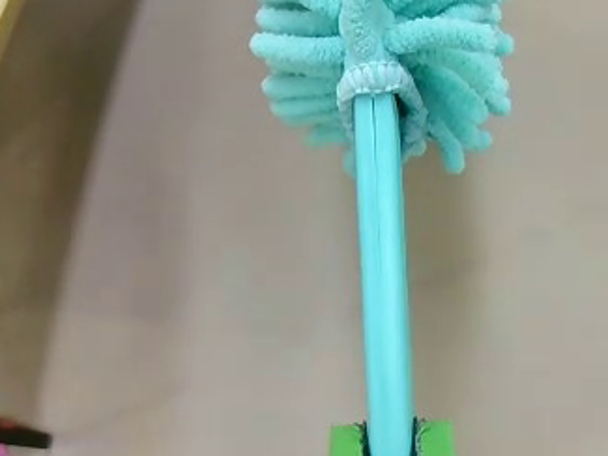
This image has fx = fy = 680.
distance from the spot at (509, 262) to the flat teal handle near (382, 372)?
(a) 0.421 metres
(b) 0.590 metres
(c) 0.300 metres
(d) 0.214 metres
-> c
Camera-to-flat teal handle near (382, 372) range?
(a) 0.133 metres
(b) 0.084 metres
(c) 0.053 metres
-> a
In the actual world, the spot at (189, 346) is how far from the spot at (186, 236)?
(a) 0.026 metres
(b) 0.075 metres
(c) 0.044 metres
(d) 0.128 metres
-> b
